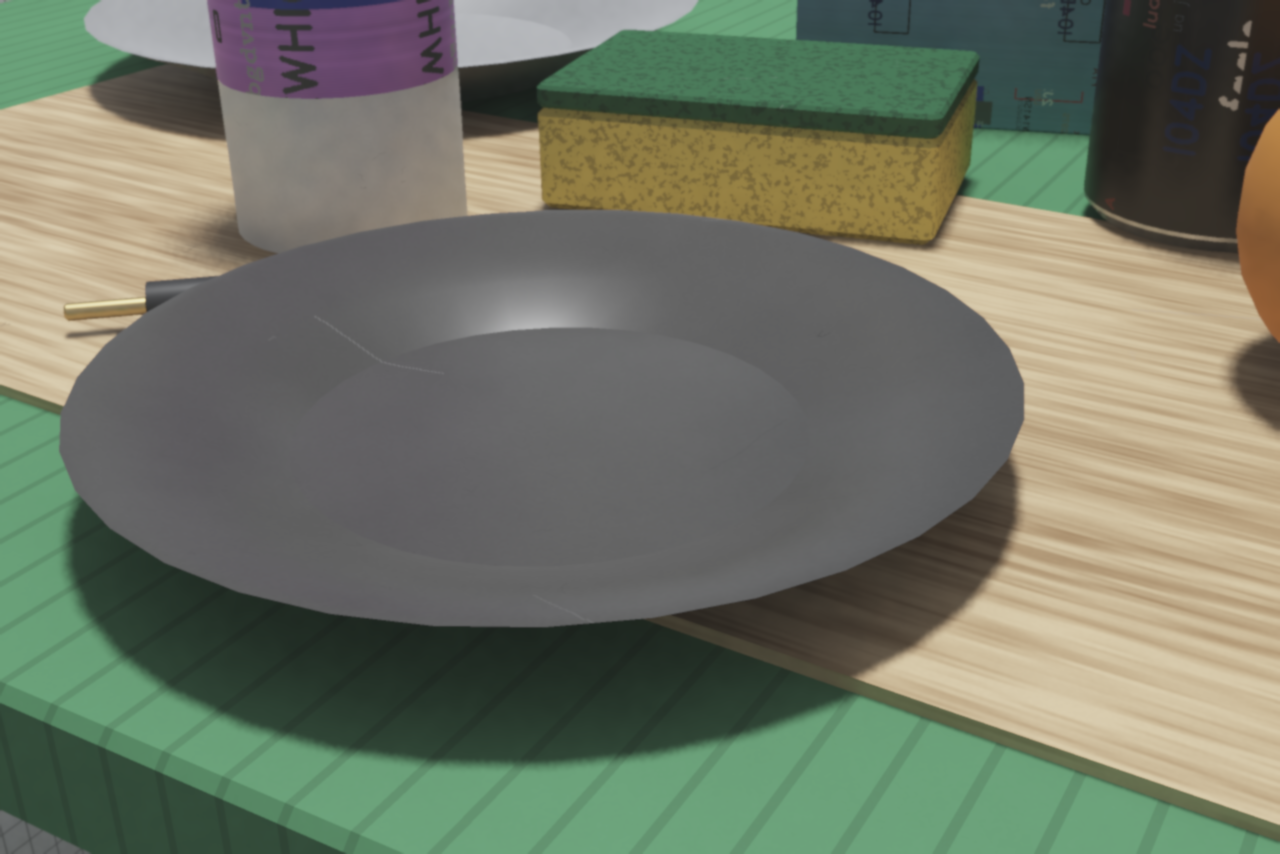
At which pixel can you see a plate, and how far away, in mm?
(541, 418), 294 mm

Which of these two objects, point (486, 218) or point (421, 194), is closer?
point (486, 218)

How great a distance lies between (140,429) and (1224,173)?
0.253 m

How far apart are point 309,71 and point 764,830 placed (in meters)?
0.231

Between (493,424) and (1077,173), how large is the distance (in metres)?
0.227

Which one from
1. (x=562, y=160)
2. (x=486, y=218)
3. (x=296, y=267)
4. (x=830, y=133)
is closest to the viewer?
(x=296, y=267)

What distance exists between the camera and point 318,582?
22.3 cm

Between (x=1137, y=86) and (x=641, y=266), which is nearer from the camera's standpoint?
(x=641, y=266)

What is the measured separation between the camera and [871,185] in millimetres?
382

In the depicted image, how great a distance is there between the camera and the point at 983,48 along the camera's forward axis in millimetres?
474

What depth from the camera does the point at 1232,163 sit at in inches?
14.39

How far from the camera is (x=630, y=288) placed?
339mm

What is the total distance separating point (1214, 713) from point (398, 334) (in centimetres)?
18.0

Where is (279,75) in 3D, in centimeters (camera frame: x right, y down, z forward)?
(-8.5, -8.3, 36.4)

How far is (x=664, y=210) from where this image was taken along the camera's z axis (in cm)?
40.3

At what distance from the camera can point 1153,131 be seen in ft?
1.223

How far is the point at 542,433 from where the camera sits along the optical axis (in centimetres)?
28.9

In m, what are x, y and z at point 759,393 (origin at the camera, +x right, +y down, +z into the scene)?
(0.023, -0.007, 0.303)
